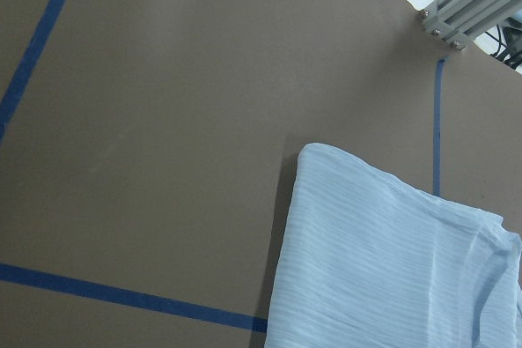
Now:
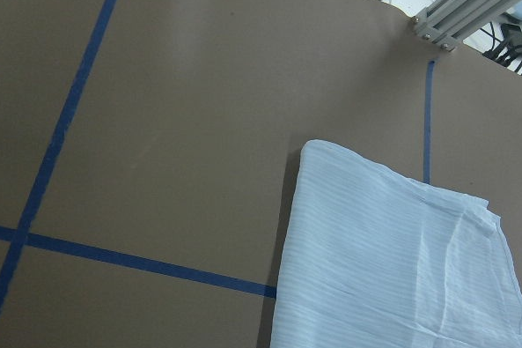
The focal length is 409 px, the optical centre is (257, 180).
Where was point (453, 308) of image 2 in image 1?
[468, 341]
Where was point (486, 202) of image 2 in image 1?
[501, 218]
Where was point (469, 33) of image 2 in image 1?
[482, 31]
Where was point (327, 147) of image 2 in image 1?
[328, 152]
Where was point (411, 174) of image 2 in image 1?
[421, 186]
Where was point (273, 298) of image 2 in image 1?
[262, 332]
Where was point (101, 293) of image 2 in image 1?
[44, 332]
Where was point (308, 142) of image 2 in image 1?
[307, 145]
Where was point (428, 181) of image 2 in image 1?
[438, 193]
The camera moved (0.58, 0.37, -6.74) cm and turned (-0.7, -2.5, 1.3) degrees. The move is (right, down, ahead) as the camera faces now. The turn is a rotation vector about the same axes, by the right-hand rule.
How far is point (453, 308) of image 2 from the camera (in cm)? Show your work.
Match in image 1: (468, 341)
Lens distortion: small
Corrected for the turn = (468, 341) rotated by (0.7, 2.5, -1.3) degrees = (494, 334)
Disparity in x = 494 − 453 = 41 px
Pixels from centre = 494 − 257 = 237 px
Depth = (focal length × move right − pixels from centre × move ahead) / disparity = (409 × 0.58 − 237 × (-6.74)) / 41 = (237.22 − (-1597.38)) / 41 = 1834.6 / 41 = 44.7 cm
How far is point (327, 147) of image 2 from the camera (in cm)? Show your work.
Match in image 1: (328, 152)
Lens distortion: small
Corrected for the turn = (328, 152) rotated by (0.7, 2.5, -1.3) degrees = (346, 145)
Disparity in x = 346 − 327 = 19 px
Pixels from centre = 346 − 257 = 89 px
Depth = (focal length × move right − pixels from centre × move ahead) / disparity = (409 × 0.58 − 89 × (-6.74)) / 19 = (237.22 − (-599.86)) / 19 = 837.08 / 19 = 44.1 cm
